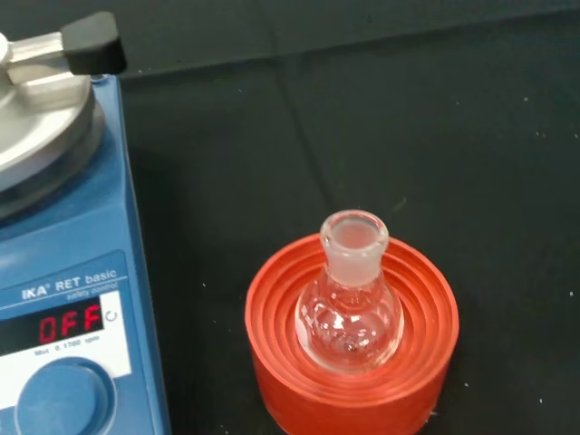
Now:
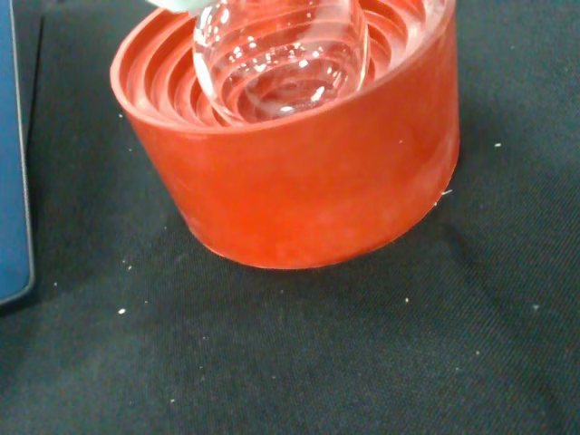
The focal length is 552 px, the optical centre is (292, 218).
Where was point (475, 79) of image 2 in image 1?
hidden
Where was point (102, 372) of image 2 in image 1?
out of view
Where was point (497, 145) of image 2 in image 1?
[465, 380]
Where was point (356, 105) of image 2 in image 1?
[401, 397]
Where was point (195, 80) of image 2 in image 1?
[286, 313]
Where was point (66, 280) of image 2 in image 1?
[183, 433]
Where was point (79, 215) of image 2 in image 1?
[184, 375]
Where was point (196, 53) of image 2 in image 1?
[298, 315]
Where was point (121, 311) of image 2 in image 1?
out of view
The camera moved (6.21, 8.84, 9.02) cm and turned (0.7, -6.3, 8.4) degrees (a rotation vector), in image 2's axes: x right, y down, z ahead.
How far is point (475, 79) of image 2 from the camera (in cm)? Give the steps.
Same point in image 1: hidden, so can't triangulate
Estimated depth: about 19.1 cm
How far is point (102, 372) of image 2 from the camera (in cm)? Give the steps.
Same point in image 1: out of view, so can't triangulate
Estimated depth: about 14.3 cm
